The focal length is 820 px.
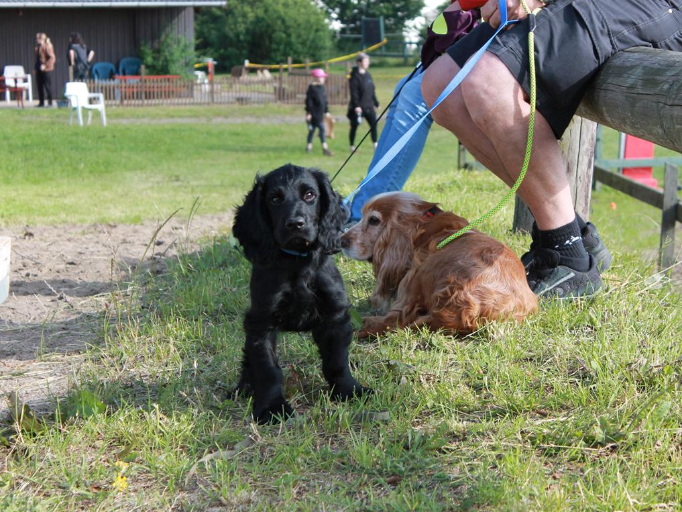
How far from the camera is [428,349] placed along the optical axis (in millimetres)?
3790

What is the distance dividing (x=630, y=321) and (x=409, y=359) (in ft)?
3.67

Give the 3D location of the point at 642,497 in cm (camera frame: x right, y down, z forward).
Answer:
(91, 73, 248)

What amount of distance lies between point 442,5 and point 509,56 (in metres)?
34.0

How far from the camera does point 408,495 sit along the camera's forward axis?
2.59m

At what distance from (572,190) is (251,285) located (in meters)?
2.70

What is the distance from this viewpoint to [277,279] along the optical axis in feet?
10.6

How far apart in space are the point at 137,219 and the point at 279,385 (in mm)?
5580

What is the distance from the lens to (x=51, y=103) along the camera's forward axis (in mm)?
27329

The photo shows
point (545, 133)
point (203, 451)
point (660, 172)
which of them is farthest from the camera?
point (660, 172)

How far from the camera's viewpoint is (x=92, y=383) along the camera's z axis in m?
3.50

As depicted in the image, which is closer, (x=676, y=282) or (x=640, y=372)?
(x=640, y=372)

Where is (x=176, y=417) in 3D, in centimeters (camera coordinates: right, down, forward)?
(-64, 62, 316)

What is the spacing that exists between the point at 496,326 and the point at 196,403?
1.41 metres

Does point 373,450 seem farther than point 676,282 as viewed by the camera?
No

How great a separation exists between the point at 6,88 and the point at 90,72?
3646 mm

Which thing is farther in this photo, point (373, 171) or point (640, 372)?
point (373, 171)

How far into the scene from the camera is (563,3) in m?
3.68

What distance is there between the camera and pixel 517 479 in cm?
259

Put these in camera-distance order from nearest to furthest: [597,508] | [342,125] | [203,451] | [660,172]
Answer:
1. [597,508]
2. [203,451]
3. [660,172]
4. [342,125]

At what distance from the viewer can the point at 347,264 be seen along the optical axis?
541cm

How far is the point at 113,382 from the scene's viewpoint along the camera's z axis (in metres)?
3.54

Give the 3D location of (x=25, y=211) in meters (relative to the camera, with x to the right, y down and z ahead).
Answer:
(-3.35, -0.48, 8.72)
